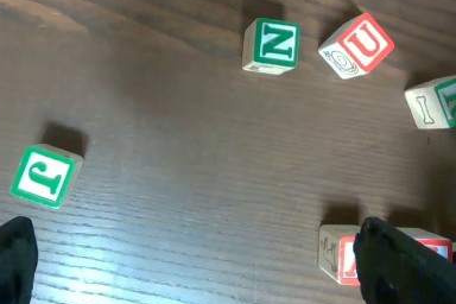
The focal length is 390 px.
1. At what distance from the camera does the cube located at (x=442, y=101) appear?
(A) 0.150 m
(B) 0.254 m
B
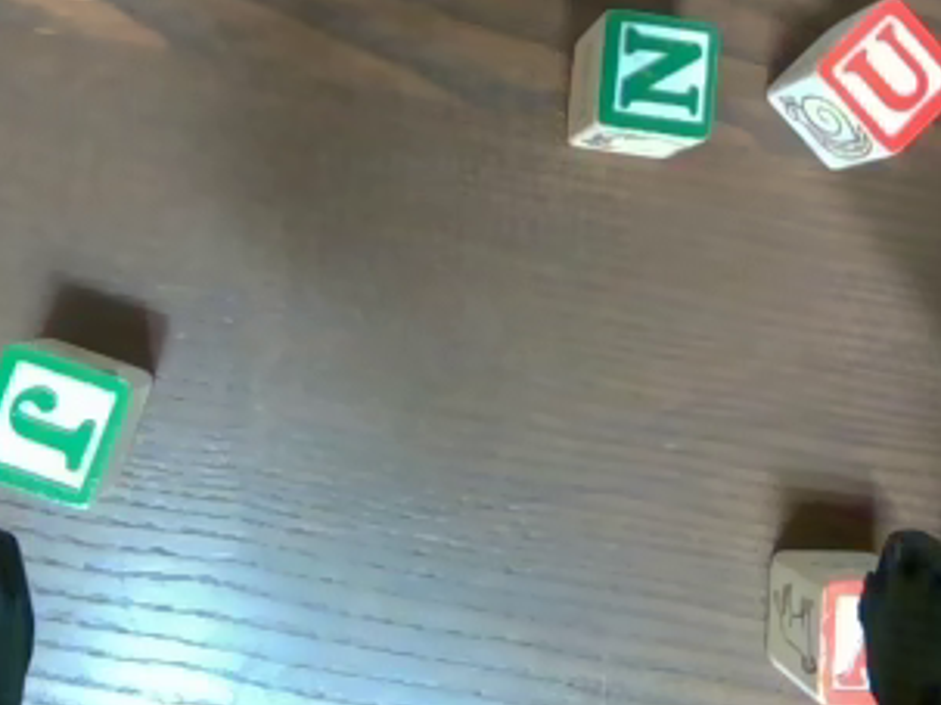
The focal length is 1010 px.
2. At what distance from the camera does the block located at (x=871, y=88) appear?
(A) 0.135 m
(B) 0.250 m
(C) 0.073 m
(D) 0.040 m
B
